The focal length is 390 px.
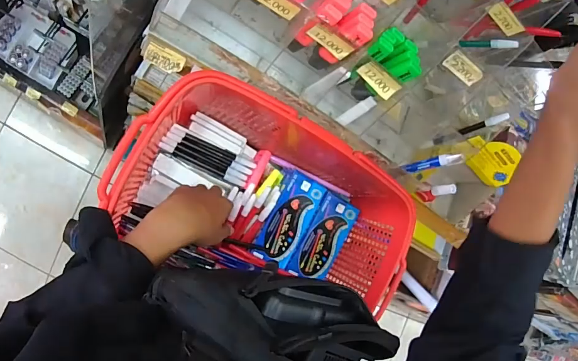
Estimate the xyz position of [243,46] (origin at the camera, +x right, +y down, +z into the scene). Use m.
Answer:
(-0.061, -0.178, 0.493)

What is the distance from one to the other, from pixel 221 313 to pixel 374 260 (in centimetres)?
37.0

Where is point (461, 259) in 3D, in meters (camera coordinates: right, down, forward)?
(0.177, 0.081, 0.364)

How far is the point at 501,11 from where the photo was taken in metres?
0.376

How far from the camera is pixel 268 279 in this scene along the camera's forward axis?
0.325m

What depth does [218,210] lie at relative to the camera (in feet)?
1.500

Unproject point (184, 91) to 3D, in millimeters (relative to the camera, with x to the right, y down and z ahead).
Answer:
(-119, -102, 427)

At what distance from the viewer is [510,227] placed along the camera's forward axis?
0.991ft

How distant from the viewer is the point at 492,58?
1.566 feet

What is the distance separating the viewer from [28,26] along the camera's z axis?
95.6 centimetres

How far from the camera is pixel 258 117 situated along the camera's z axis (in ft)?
1.947

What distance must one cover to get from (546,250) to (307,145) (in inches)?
15.92

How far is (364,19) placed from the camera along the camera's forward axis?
399mm

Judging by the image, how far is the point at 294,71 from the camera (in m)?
0.522

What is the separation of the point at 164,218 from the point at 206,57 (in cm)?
20.2
